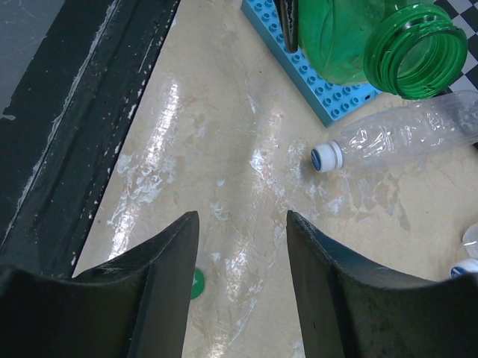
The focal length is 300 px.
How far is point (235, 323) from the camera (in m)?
0.283
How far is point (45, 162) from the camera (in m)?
0.277
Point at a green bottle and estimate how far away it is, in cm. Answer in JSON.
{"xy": [404, 46], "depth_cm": 9.5}
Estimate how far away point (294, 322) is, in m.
0.293
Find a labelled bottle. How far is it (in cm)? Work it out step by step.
Pixel: (417, 130)
Opposite edges: (390, 109), (404, 163)
Apparent size = √((404 - 390)² + (163 - 109)²) = 56 px
Real size ≈ 6.1 cm
Distance from the camera = focal length · real size / apparent size = 300 · 6.1 / 56 = 32.7 cm
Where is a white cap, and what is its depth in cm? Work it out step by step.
Pixel: (327, 159)
Opposite edges: (312, 160), (341, 153)
Apparent size = √((341 - 312)² + (160 - 153)²) = 30 px
Real size ≈ 3.1 cm
Distance from the camera = focal length · real size / apparent size = 300 · 3.1 / 30 = 31.0 cm
